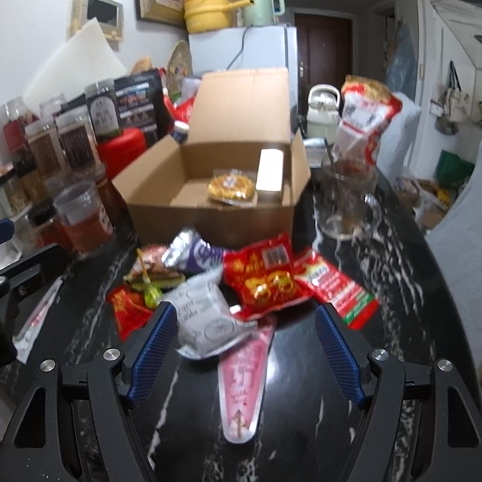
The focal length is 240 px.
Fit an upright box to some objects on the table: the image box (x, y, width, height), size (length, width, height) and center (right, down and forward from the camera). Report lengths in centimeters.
pink snack packet: [218, 317, 58, 127]; [13.2, 4.6, 3.1]; [0.1, 12.6, 20.1] cm

